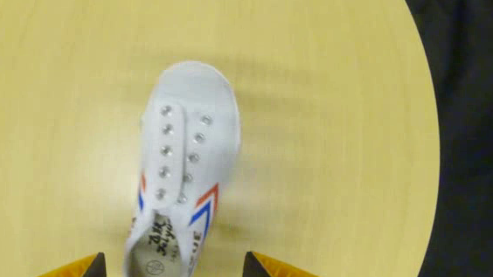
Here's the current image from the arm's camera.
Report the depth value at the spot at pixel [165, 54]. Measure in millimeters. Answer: Approximately 274 mm.
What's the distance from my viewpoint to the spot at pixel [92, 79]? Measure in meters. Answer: It's 0.252 m away.
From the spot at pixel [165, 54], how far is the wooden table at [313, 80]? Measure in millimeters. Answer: Best guess: 163 mm.
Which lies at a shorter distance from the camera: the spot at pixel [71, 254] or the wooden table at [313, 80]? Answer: The spot at pixel [71, 254] is nearer.
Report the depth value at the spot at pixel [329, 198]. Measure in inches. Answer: 10.8 in.
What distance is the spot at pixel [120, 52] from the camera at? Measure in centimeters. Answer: Close to 26.5 cm.
